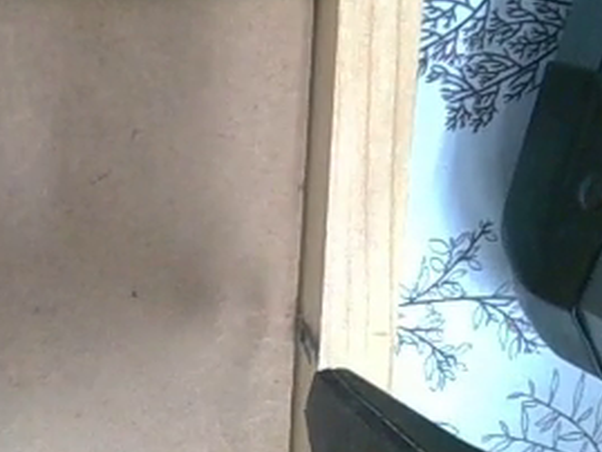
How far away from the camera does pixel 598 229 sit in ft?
0.538

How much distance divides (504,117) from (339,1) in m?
0.051

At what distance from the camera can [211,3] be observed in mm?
150

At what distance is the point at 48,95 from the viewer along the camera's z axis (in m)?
0.142

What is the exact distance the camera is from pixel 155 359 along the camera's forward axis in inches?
6.35

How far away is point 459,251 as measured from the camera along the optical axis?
0.195 m

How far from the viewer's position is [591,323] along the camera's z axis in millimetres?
164

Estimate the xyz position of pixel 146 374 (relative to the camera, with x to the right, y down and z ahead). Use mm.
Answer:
(-26, 25, 161)

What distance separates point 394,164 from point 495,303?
0.050m

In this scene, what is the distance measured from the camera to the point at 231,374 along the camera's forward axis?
6.64 inches

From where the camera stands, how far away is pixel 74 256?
0.151 m

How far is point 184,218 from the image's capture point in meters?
0.157

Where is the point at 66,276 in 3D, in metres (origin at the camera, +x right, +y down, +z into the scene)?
(-0.038, 0.008, 0.151)

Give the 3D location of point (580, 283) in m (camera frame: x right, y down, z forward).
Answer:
(0.043, 0.009, 0.165)
